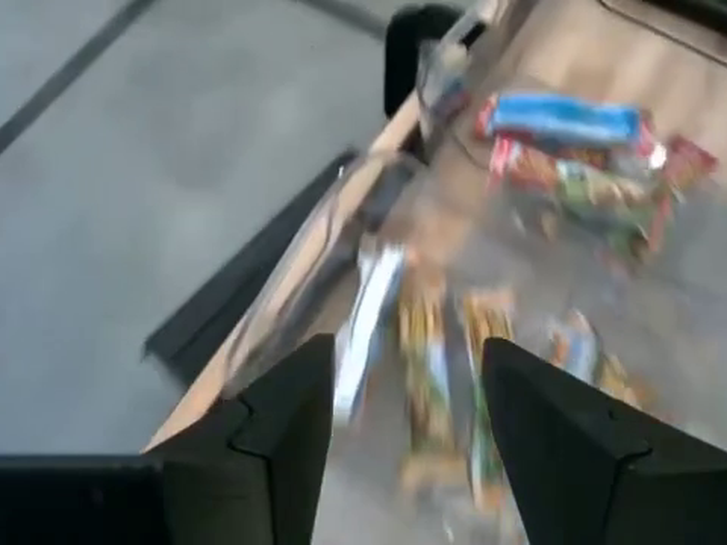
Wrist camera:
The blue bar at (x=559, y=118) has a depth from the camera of 38 cm.
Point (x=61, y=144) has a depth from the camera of 144 cm.
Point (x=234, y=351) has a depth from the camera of 34 cm.
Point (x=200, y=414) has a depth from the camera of 33 cm.
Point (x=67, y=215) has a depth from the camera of 135 cm.
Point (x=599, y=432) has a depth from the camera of 6 cm.
